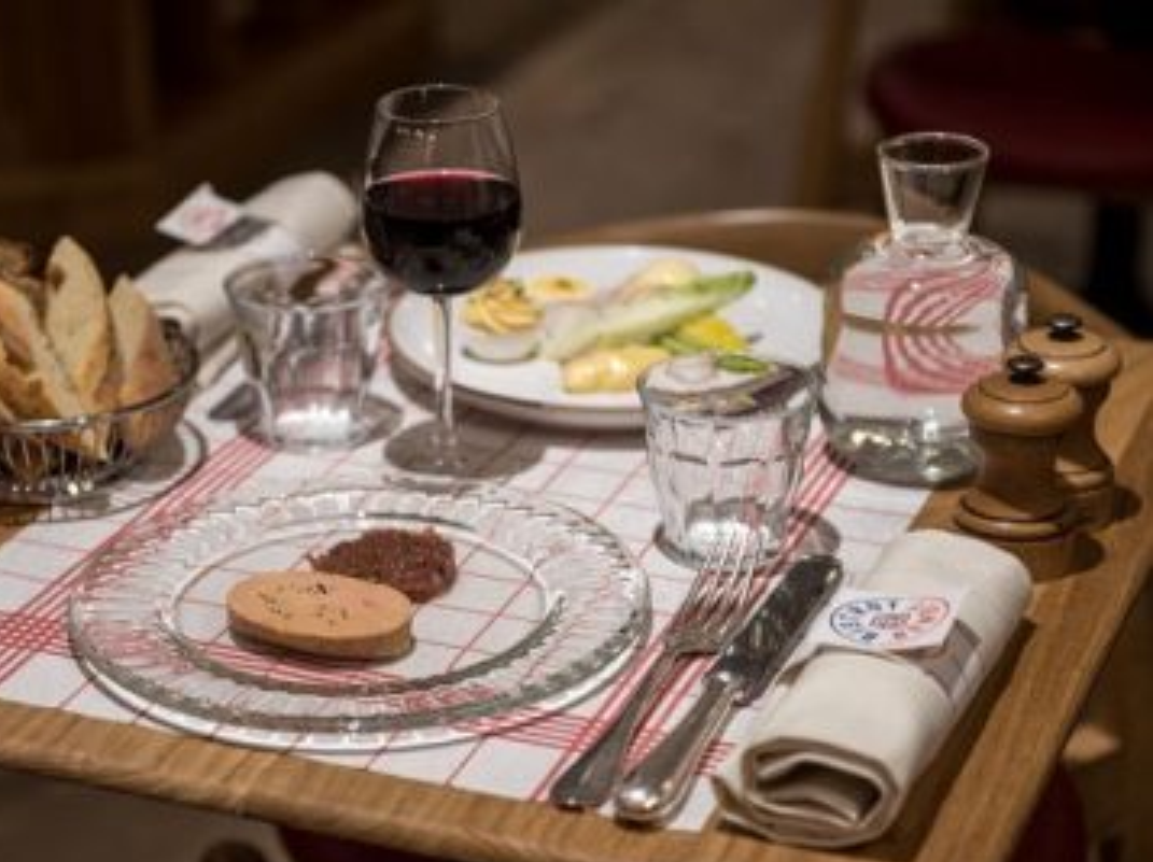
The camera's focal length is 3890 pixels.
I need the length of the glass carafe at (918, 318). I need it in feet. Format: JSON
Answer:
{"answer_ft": 0.6}
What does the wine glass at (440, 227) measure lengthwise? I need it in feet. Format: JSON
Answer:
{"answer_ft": 0.7}
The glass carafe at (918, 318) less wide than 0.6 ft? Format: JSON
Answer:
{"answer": true}
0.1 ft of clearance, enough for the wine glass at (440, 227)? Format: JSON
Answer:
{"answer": false}
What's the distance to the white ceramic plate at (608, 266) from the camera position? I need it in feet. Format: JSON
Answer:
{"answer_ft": 7.5}
